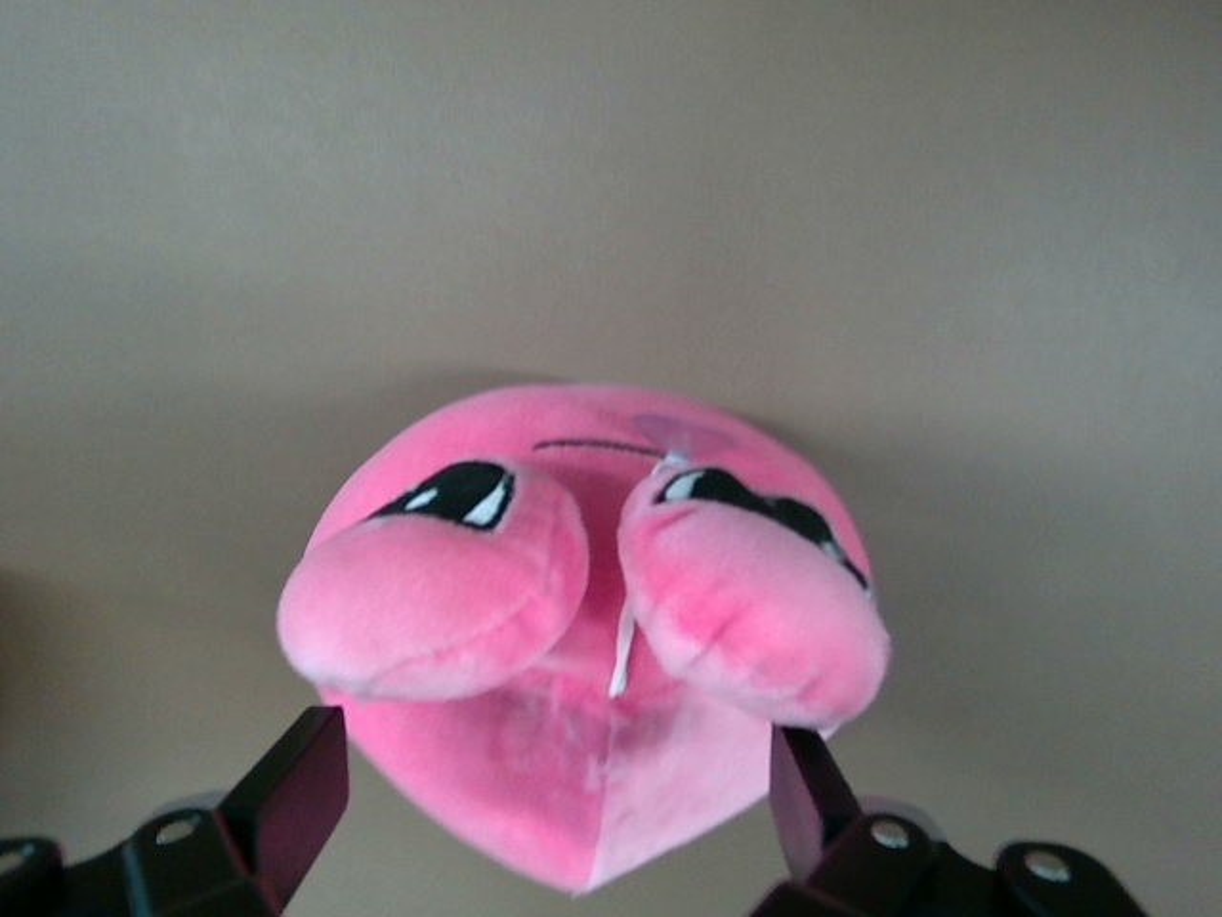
The width of the toy is 0.172 m.
The toy has a depth from the camera of 0.133 m.
